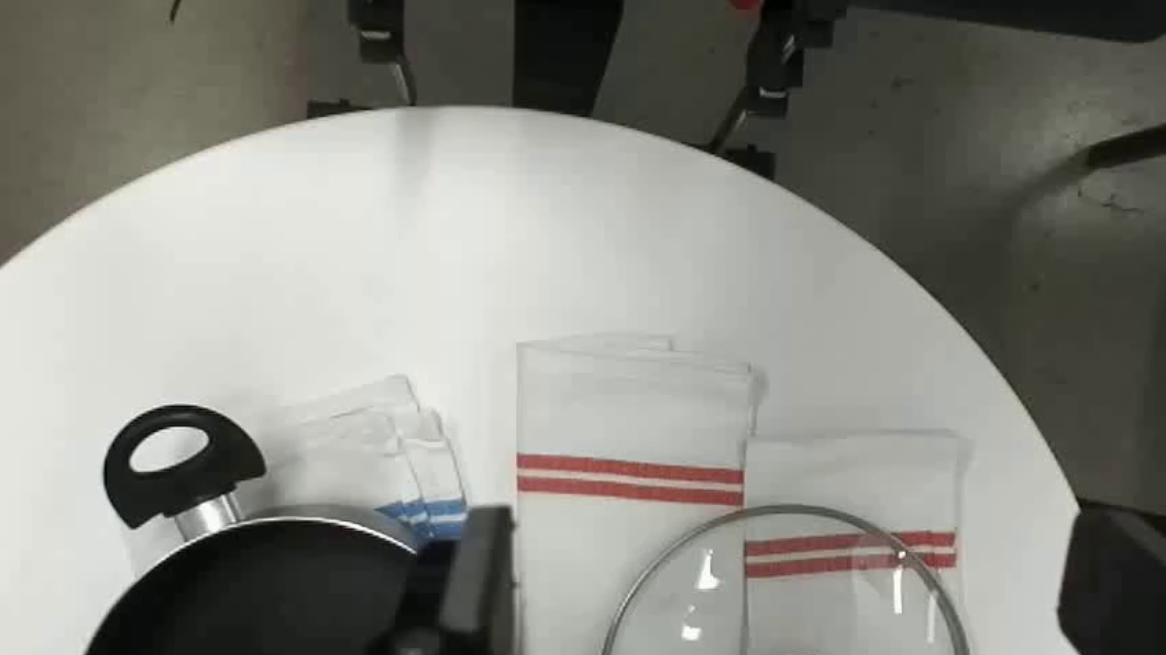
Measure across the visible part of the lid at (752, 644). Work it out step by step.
Actual size: about 24.3 cm
Edges: (605, 649), (965, 637)
Size in pixels = sqrt((965 - 605)^2 + (649 - 637)^2) = 360 px
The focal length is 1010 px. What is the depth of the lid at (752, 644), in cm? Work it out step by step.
Depth = focal length * actual size / size in pixels = 1010 * 24.3 / 360 = 68.2 cm
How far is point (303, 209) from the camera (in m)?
0.649
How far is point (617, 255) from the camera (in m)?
0.659
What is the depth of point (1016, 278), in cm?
152.6
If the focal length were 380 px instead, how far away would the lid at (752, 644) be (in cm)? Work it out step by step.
Depth = focal length * actual size / size in pixels = 380 * 24.3 / 360 = 25.6 cm
